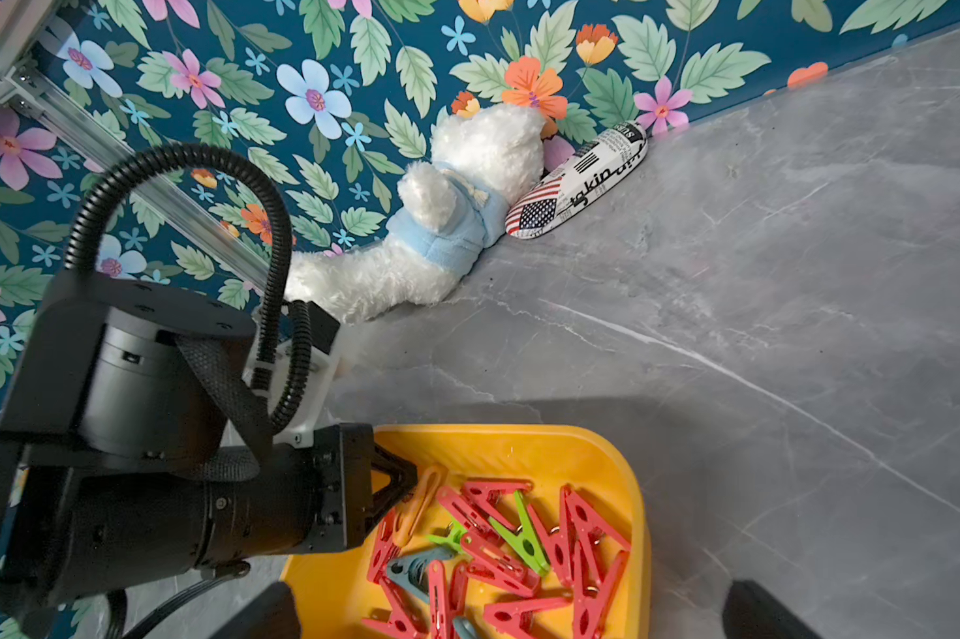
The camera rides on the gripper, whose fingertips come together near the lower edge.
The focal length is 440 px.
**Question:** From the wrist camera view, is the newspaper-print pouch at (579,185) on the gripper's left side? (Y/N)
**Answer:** N

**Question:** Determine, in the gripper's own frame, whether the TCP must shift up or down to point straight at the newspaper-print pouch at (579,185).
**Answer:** Move up.

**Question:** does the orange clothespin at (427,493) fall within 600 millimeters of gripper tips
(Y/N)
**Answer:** Y

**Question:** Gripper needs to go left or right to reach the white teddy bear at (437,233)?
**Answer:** Hmm, left.

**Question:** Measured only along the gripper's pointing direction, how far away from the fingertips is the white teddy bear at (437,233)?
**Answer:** Around 0.347 meters to go.

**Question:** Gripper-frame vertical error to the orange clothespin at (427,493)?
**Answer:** The gripper should go 0.152 meters down.

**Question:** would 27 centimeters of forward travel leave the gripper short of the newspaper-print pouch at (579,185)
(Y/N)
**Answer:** Y

